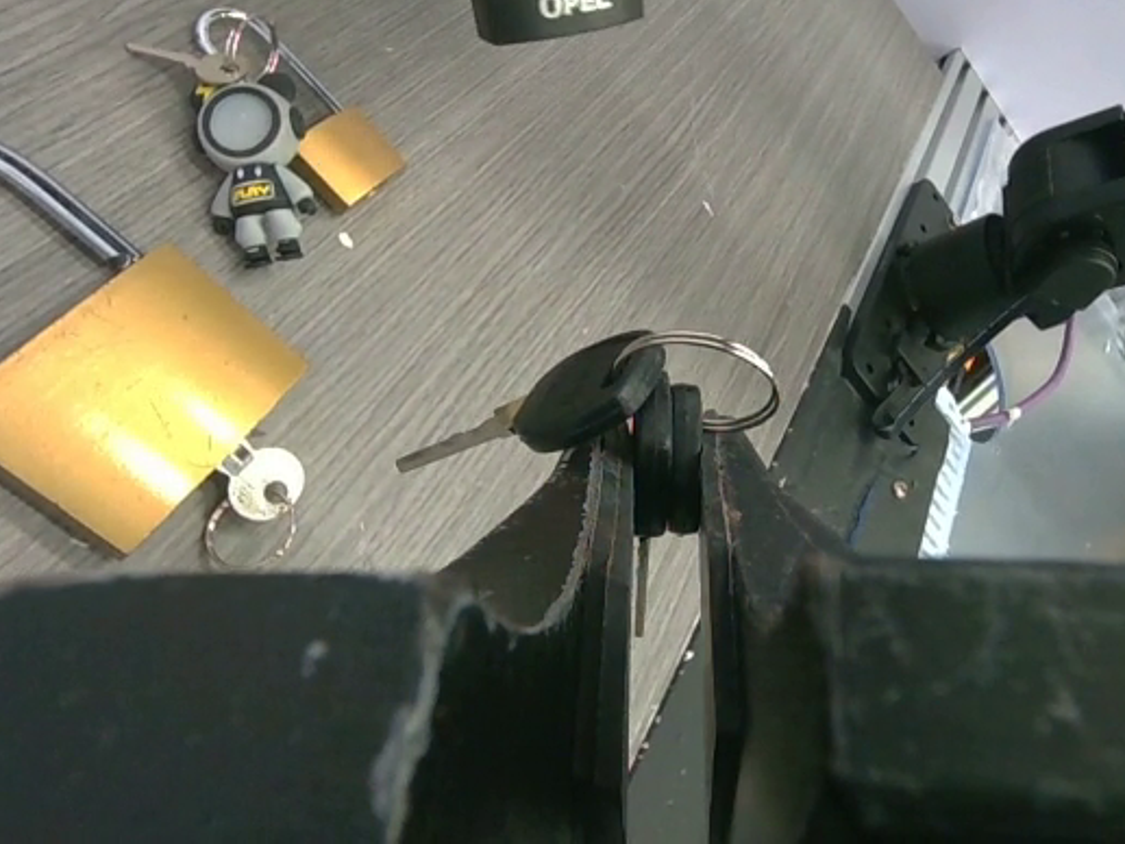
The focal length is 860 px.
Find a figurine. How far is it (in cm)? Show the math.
Location: (251, 127)
Edges: (241, 82), (274, 255)
Span in pixels = √((274 - 241)² + (255 - 82)²) = 176 px
Actual span ≈ 5.1 cm
Depth = focal length × actual span / span in pixels = 860 × 5.1 / 176 = 24.9 cm
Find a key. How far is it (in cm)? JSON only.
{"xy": [584, 396], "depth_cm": 12.7}
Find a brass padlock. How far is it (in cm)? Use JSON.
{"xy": [347, 157], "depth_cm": 27.0}
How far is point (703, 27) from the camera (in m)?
0.464
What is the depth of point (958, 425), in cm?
51.4
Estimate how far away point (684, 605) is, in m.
0.325
